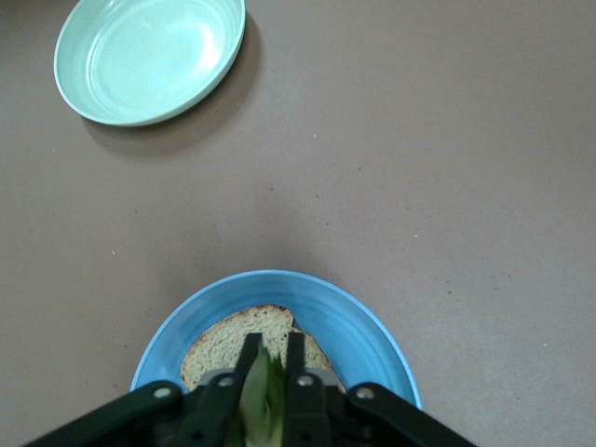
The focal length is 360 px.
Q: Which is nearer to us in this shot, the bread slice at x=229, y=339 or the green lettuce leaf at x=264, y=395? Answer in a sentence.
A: Looking at the bread slice at x=229, y=339 and the green lettuce leaf at x=264, y=395, what sits nearer the lens is the green lettuce leaf.
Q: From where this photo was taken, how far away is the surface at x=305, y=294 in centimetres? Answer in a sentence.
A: The surface at x=305, y=294 sits 25.3 cm from the camera.
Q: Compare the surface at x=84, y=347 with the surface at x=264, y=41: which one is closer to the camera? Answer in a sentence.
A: Between the surface at x=264, y=41 and the surface at x=84, y=347, the nearer to the camera turns out to be the surface at x=84, y=347.
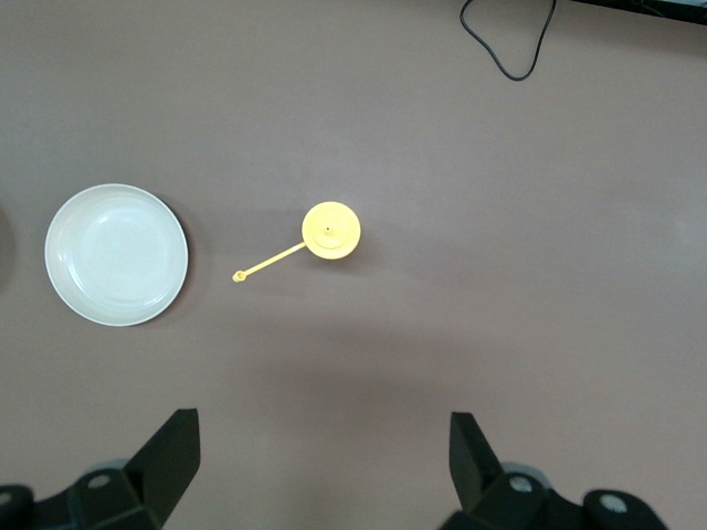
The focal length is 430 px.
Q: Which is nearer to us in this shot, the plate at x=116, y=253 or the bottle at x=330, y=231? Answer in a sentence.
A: Looking at the plate at x=116, y=253 and the bottle at x=330, y=231, what sits nearer the lens is the bottle.
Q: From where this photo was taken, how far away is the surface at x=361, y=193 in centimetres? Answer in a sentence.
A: The surface at x=361, y=193 sits 61.6 cm from the camera.
